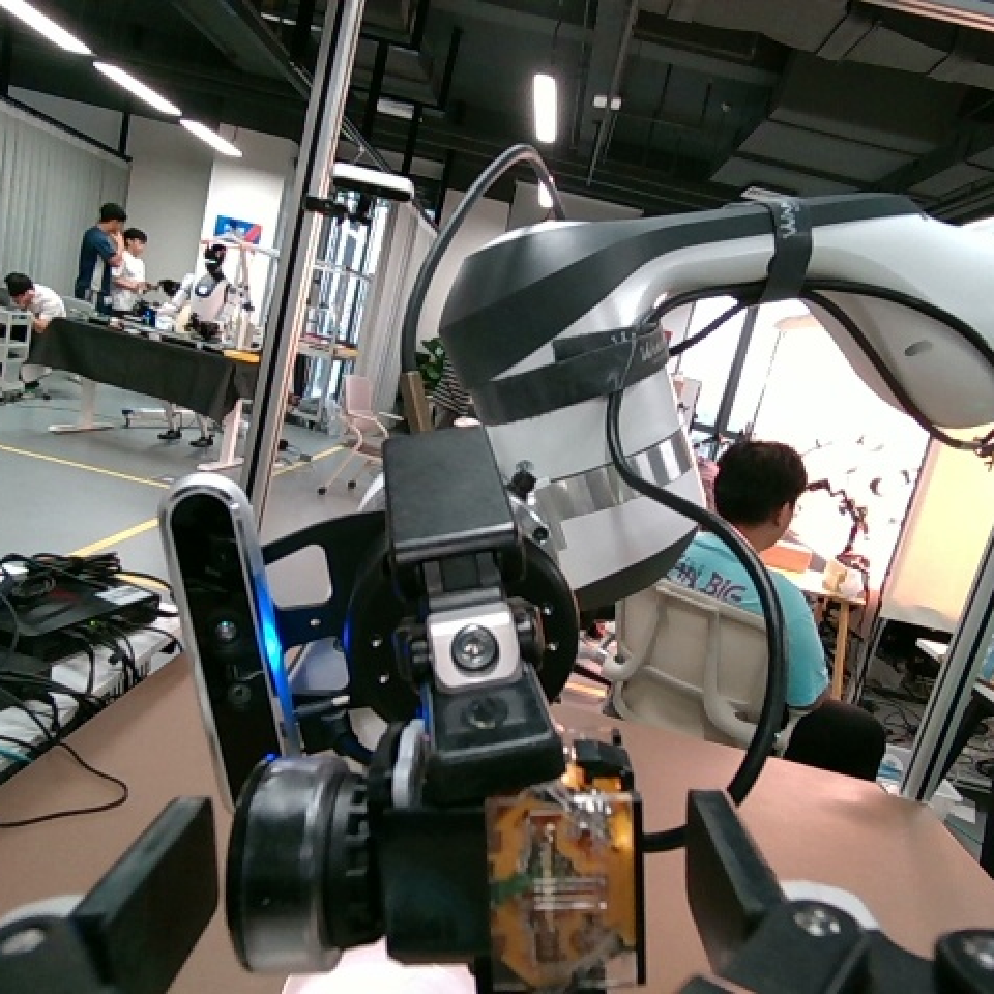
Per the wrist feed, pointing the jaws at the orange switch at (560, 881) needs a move down.
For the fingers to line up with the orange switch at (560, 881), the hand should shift 2.1cm to the right.
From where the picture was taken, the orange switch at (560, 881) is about 15.7cm away.
